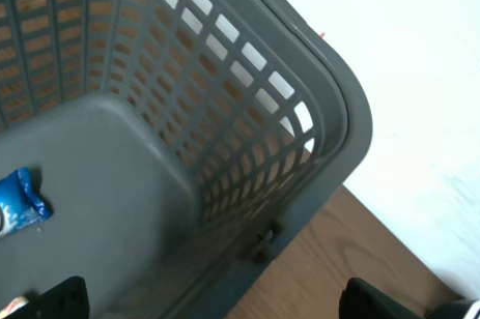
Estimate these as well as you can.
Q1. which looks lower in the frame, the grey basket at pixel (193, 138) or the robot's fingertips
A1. The robot's fingertips

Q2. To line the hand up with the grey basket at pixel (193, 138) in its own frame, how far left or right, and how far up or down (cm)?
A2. Left: 2.4 cm, down: 6.7 cm

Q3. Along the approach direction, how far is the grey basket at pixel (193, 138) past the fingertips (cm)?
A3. 32.2 cm

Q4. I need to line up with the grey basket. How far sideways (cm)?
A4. Left: 2.4 cm

